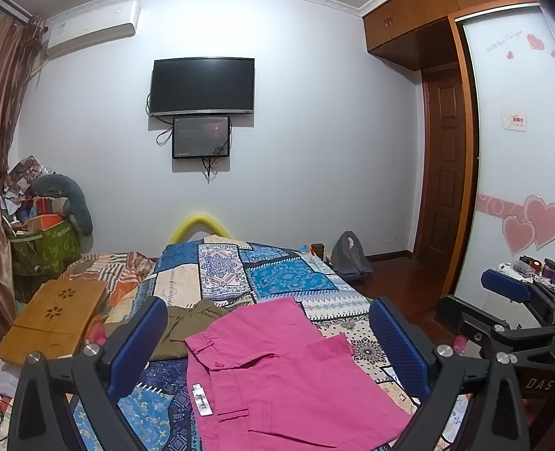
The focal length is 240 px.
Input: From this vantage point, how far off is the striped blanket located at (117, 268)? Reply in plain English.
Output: 98 cm, roughly.
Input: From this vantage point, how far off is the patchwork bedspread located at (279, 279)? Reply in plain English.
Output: 80 cm, roughly.
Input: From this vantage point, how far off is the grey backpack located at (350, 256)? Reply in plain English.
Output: 185 cm, roughly.
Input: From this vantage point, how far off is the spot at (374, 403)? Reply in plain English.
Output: 29 cm, roughly.
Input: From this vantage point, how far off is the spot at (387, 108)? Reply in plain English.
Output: 193 cm, roughly.
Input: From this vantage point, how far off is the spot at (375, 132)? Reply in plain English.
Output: 195 cm, roughly.
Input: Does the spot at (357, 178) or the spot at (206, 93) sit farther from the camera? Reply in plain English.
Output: I'd go with the spot at (357, 178).
